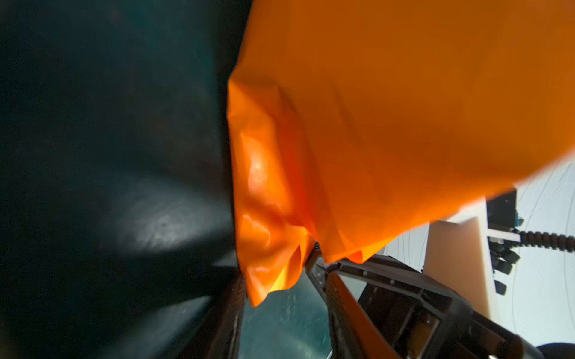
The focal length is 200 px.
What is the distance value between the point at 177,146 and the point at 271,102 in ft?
0.106

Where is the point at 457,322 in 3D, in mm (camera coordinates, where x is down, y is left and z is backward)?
(80, -100, -117)

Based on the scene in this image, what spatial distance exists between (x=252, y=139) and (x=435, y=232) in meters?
0.165

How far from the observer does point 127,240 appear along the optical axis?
0.179ft

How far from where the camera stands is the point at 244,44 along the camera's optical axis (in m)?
0.062

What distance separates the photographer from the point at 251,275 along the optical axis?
0.093 m

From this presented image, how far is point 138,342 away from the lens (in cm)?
6.3

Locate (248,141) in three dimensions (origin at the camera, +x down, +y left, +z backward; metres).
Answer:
(-0.011, 0.013, -0.070)

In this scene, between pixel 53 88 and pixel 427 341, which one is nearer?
pixel 53 88

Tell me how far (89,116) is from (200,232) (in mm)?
43

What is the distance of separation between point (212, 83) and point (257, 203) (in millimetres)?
44

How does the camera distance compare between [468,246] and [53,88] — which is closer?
[53,88]

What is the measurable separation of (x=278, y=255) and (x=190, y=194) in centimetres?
5.3

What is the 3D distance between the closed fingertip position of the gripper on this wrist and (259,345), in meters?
0.057

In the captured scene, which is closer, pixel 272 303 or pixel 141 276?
pixel 141 276

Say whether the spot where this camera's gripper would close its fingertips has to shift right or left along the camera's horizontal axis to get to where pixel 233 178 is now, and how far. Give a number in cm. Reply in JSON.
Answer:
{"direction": "left", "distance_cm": 1.9}

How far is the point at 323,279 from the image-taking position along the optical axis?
0.461 feet

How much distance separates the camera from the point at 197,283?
0.248 ft

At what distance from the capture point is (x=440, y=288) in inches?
4.75

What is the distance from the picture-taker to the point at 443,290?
0.393 feet

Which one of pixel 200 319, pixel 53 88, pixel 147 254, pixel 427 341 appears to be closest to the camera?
pixel 53 88

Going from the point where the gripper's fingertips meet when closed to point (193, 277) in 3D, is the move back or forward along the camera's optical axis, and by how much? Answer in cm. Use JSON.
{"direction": "back", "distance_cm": 2.2}

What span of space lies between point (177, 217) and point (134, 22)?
4.9cm

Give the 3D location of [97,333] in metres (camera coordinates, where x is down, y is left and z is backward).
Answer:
(0.040, 0.050, -0.054)

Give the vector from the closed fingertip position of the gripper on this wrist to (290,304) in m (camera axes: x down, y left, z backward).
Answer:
(0.034, -0.004, -0.046)

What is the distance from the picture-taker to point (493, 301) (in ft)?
0.405

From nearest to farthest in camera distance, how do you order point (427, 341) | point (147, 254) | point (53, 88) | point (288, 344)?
point (53, 88), point (147, 254), point (427, 341), point (288, 344)
